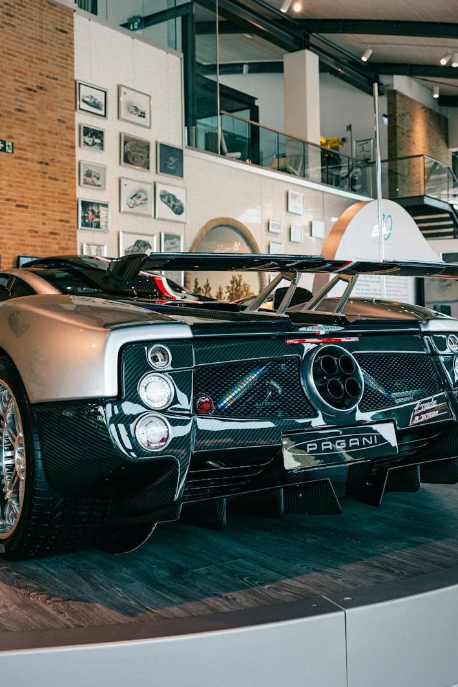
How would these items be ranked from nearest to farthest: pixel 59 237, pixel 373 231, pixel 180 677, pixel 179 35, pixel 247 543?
pixel 180 677, pixel 247 543, pixel 373 231, pixel 59 237, pixel 179 35

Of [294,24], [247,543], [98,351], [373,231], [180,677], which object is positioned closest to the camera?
[180,677]

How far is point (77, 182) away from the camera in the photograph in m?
8.94

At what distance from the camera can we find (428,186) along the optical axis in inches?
620

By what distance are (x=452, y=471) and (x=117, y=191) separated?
7.93 meters

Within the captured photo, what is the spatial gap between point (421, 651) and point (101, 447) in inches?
32.6

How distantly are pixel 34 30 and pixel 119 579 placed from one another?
810 centimetres

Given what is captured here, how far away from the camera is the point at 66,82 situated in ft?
28.9

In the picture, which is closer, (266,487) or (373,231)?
(266,487)

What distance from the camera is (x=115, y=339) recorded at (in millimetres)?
1696

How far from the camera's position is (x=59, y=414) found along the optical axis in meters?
1.72

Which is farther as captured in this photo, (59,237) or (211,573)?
(59,237)

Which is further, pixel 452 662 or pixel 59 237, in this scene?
pixel 59 237

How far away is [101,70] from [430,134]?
12.3m

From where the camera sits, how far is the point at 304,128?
14.8 m

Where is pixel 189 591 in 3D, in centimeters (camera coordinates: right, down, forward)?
(-10, 59, 178)

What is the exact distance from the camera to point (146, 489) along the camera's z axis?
5.71 feet

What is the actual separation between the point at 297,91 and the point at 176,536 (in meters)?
14.2

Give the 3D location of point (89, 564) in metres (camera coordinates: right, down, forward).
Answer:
(-0.38, 0.59, 1.98)

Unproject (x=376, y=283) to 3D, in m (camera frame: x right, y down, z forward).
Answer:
(1.68, -0.69, 8.35)

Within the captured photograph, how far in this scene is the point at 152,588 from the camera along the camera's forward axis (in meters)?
1.80

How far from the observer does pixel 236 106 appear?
13.7m

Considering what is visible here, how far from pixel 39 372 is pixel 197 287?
913cm
